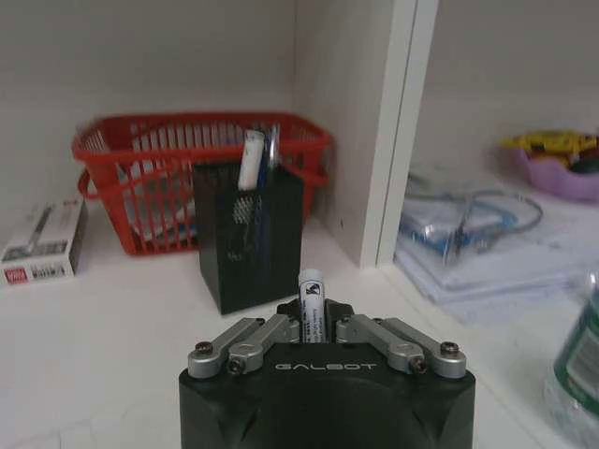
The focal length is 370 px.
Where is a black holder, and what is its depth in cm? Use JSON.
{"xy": [248, 228], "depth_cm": 27.6}
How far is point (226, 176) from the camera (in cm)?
32.2
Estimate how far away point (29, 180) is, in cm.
45.8
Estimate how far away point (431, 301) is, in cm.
32.6
